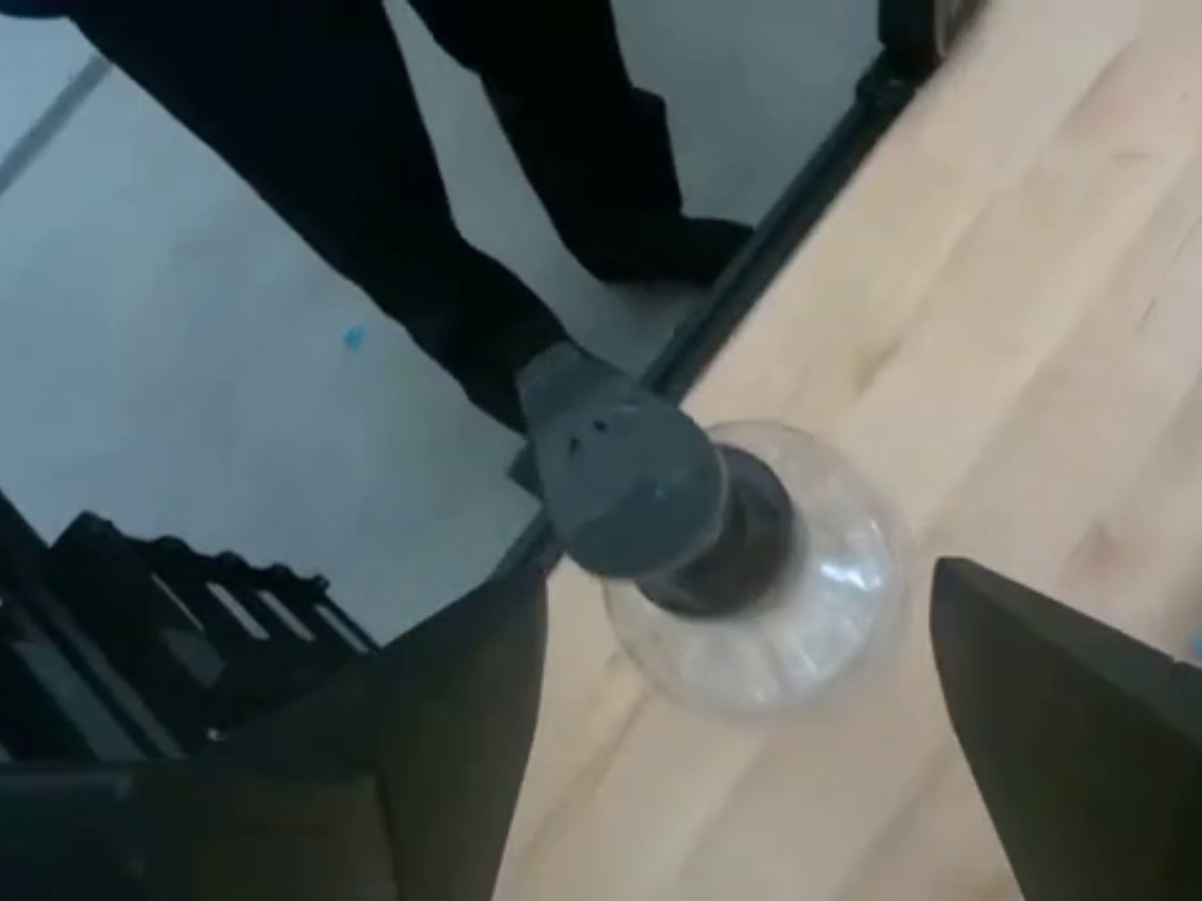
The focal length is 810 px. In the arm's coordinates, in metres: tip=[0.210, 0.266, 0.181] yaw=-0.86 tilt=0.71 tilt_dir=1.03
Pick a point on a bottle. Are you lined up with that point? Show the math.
Bottle: at (737, 564)
Where the gripper would land if lowered vertically: (791, 630)
Error right in the picture ≈ -0.004 m
Error up in the picture ≈ 0.007 m
Picture right, in the arm's axes = (cos(yaw), sin(yaw)) = (cos(-0.86), sin(-0.86)) = (0.652, -0.758)
Picture up, in the arm's axes = (-sin(yaw), cos(yaw)) = (0.758, 0.652)
Move = error right × picture right + error up × picture up = -0.004 × (0.652, -0.758) + 0.007 × (0.758, 0.652) = (0.003, 0.008) m
Target = tip + move = (0.210, 0.266) + (0.003, 0.008) = (0.213, 0.274) m
Distance to move = √(0.003² + 0.008²) = 0.009 m
Lined up (within 0.02 m)? 0.009 < 0.02, so yes
